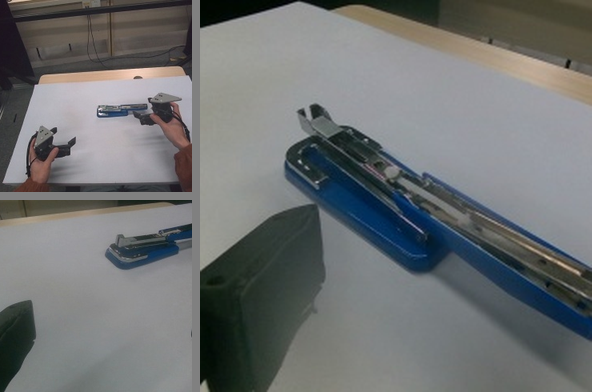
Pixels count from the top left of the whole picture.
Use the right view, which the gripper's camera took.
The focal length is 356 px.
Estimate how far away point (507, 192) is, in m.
0.232
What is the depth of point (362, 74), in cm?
35.2
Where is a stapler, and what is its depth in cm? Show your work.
Pixel: (445, 237)
Endpoints: (419, 271), (464, 197)
Apparent span = √((464 − 419)² + (271 − 197)²) = 87 px
Actual span ≈ 4.5 cm
Depth = focal length × actual span ÷ apparent span = 356 × 4.5 ÷ 87 = 18.4 cm
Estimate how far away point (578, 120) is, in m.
0.294
